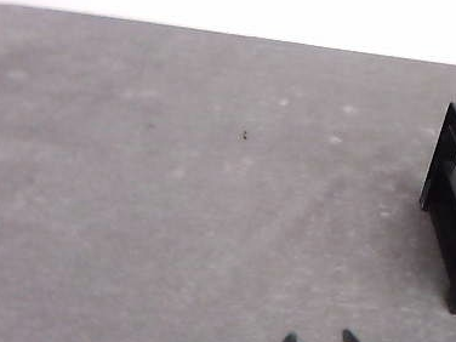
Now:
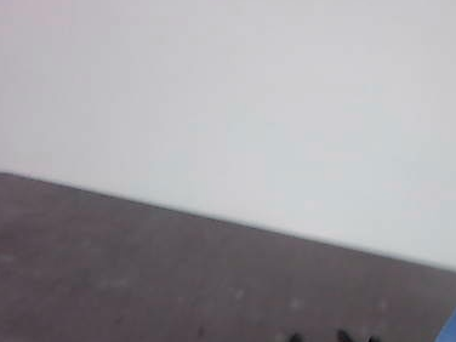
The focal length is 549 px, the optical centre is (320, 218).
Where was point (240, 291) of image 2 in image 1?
[285, 99]
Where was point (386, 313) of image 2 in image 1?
hidden
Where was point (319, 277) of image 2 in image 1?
[373, 85]
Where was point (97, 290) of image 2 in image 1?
[122, 100]
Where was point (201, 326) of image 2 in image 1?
[245, 130]
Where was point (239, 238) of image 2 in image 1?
[277, 53]
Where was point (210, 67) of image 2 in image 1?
out of view
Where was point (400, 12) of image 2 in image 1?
out of view
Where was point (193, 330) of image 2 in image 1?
[236, 134]
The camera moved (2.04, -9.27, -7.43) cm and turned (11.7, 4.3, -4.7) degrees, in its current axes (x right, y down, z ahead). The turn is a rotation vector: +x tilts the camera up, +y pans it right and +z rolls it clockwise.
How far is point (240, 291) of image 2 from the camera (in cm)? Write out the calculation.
Same point in image 1: (285, 99)
Lens distortion: small
With the camera's turn undone = (285, 99) rotated by (-11.7, -4.3, 4.7) degrees = (250, 208)
Shift in y = 208 - 291 = -83 px
Pixels from centre = 208 - 218 = -10 px
Depth = (focal length * move down - pixels from centre * move ahead) / shift = (549 * (-9.27) - (-10) * (-7.43)) / (-83) = (-5089.23 - 74.3) / (-83) = -5163.53 / (-83) = 62.2 cm
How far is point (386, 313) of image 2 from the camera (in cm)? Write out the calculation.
Same point in image 1: hidden, so can't triangulate
Estimated depth ~ 66.2 cm
